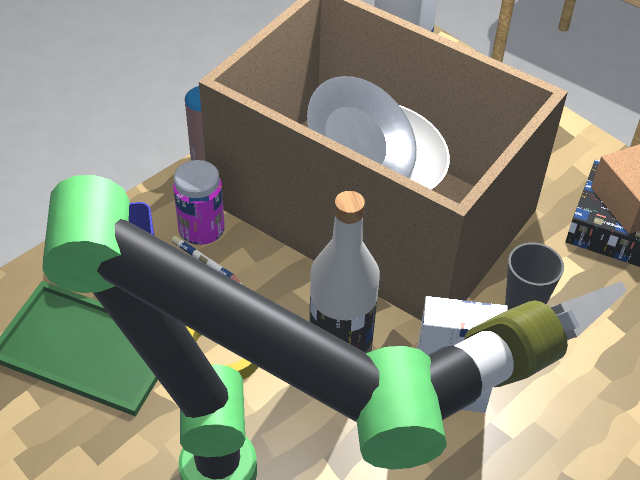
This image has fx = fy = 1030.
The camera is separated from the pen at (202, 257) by 1.36 m.
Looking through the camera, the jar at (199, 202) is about 1.32 m away.
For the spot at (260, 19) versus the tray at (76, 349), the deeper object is the spot at (260, 19).
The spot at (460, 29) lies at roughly 2.72 m from the camera.
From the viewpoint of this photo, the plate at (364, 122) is 1.38 m away.
